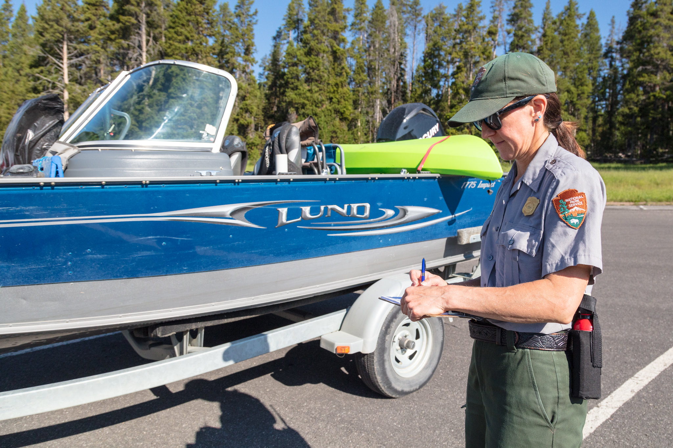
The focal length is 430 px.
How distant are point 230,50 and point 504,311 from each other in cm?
4128

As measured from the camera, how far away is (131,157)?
2994mm

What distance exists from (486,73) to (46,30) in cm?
3720

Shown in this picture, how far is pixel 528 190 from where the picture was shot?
1.39 metres

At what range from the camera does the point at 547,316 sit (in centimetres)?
122

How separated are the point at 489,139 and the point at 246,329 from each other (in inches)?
154

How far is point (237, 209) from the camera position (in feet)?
9.02

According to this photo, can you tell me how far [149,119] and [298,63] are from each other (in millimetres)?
37100

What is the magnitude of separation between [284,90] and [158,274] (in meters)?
38.6

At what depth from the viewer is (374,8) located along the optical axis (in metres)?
49.4

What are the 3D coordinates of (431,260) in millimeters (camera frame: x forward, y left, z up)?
(4164, -926, -358)

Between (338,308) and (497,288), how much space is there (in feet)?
13.7

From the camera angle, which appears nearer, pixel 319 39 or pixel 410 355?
pixel 410 355

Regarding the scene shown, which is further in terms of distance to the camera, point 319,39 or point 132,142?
point 319,39

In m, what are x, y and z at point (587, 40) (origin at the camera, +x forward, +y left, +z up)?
(60.78, -35.60, 26.15)

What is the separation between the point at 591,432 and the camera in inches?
118

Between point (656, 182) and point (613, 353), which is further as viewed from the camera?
point (656, 182)

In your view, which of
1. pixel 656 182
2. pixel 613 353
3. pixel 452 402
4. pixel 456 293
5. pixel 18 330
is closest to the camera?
pixel 456 293

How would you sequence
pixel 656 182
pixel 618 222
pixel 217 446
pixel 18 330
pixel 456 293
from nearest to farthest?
1. pixel 456 293
2. pixel 18 330
3. pixel 217 446
4. pixel 618 222
5. pixel 656 182

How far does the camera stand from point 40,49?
97.1 ft

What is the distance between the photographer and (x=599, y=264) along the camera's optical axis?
117 cm

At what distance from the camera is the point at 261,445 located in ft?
9.39

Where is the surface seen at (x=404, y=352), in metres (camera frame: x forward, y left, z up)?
(3.64, -0.58, -1.09)
